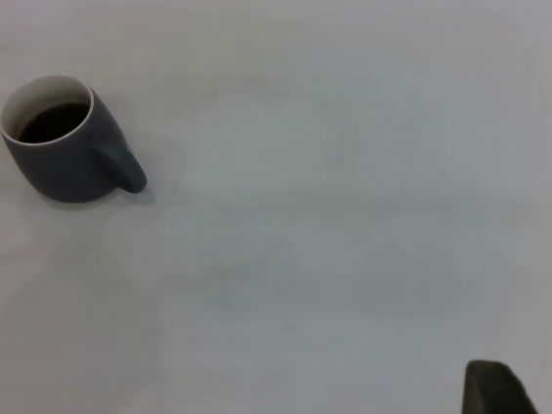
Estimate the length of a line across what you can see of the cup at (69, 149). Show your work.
True size ~ 11.6 cm
Opposite edges: (32, 80), (96, 198)
Size in pixels = sqrt((96 - 32)**2 + (198 - 80)**2) = 134 px
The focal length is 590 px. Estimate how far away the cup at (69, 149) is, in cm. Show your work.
Depth = focal length * true size / size in pixels = 590 * 11.6 / 134 = 51.1 cm
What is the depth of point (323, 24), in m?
0.68
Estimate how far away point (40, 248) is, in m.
0.55
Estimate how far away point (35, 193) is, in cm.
57.3
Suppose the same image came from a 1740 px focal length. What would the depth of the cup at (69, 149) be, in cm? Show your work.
Depth = focal length * true size / size in pixels = 1740 * 11.6 / 134 = 150.6 cm
